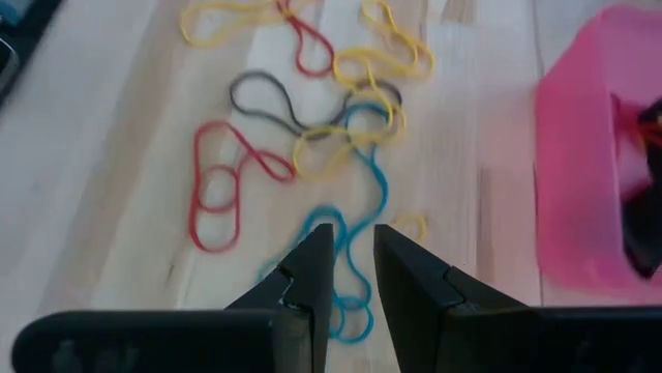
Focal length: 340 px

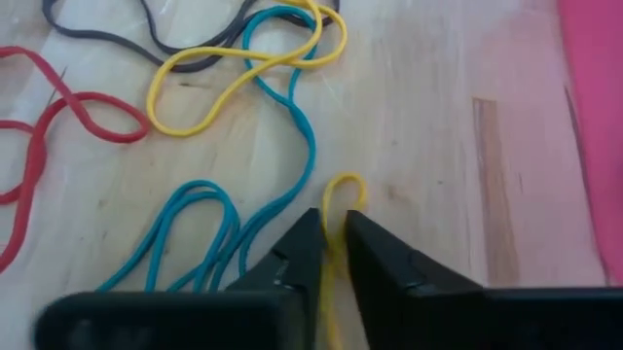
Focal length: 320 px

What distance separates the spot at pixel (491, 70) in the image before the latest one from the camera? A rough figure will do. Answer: Around 272 millimeters.
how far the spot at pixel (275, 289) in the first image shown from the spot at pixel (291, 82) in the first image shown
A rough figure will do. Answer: 204 millimeters or so.
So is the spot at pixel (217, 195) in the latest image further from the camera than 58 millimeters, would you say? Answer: yes
